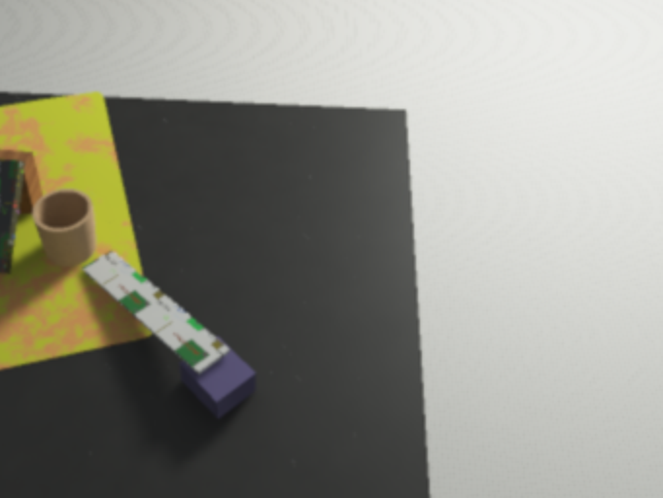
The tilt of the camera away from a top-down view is 42 degrees.
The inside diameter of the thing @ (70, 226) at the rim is 2.6 inches.
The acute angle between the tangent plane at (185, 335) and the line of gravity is 81 degrees.
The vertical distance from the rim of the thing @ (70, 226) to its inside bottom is 2.8 inches.
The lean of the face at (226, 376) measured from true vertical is 90 degrees.
